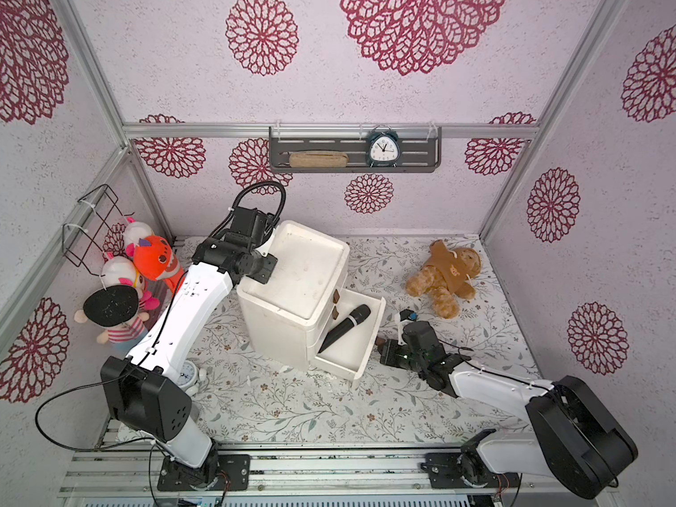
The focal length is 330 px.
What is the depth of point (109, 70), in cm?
83.3
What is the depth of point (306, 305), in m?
0.76
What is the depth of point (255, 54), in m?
0.81
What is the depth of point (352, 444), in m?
0.81
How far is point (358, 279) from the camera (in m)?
1.12
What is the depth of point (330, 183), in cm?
111.6
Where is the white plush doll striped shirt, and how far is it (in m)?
(115, 270), 0.870 m
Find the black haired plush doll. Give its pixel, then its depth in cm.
(114, 308), 78.0 cm
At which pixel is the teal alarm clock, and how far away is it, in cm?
(383, 148), 91.5 cm
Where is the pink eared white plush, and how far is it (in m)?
(134, 231), 0.967 m
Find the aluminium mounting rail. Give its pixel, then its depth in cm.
(82, 473), 76.6 cm
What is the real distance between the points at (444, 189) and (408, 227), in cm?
19.1
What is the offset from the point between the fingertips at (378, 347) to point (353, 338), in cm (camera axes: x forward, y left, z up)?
6.5, 6.0, 1.1
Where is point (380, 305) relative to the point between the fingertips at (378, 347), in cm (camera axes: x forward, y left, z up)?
5.1, -1.6, 11.1
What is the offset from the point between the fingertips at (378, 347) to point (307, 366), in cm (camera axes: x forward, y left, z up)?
-0.3, 19.6, -5.2
